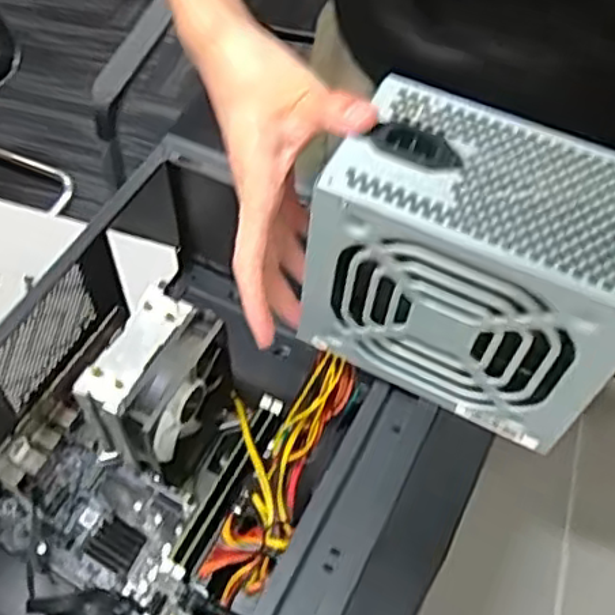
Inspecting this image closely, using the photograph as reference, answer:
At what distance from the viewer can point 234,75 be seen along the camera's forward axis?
399mm

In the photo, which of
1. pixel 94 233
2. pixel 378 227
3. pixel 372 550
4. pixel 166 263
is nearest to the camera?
pixel 378 227

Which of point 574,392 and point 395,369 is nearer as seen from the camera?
point 574,392

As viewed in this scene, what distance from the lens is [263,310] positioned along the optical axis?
1.395 ft

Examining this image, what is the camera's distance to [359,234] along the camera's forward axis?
36.3 centimetres

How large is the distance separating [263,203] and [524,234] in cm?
13.9

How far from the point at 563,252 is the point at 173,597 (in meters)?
0.358

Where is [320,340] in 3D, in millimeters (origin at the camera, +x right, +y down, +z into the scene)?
(6, 19, 458)

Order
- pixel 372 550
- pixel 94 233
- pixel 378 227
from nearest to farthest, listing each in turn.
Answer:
pixel 378 227
pixel 372 550
pixel 94 233

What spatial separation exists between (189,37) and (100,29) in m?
2.077

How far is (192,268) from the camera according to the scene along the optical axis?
685 mm

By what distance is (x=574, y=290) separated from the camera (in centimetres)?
33.2

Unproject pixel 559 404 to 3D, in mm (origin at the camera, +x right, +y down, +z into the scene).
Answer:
(122, 46, 395)

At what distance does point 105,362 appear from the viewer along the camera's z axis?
48.5 centimetres

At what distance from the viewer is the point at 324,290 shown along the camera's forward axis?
0.414 meters

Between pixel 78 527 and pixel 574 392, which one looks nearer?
pixel 574 392

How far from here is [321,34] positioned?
57.3 cm

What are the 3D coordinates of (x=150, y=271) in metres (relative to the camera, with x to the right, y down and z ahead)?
(-0.143, -0.033, 0.680)

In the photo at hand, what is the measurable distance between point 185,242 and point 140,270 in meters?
0.048

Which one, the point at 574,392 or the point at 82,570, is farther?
the point at 82,570

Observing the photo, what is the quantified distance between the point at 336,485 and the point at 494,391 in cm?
9.9

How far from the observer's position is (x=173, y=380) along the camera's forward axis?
0.480 m

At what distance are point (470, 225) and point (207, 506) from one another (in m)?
0.309
